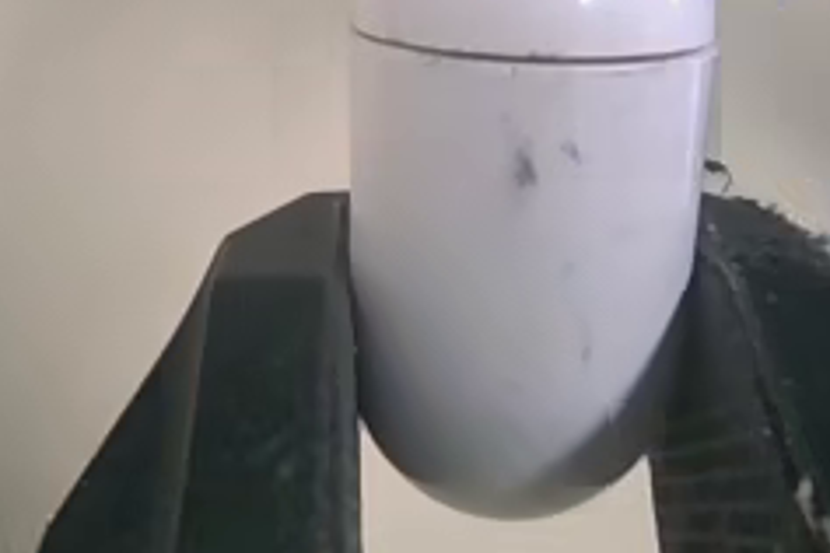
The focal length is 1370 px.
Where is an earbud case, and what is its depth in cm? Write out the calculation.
Pixel: (534, 127)
Edges: (353, 141), (706, 149)
Span in pixels = √((706 − 353)² + (149 − 141)²) = 353 px
Real span ≈ 2.0 cm
Distance = focal length × real span / span in pixels = 1370 × 2.0 / 353 = 7.8 cm
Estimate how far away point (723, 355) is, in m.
0.073
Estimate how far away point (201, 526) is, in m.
0.064
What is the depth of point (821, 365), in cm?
6.9
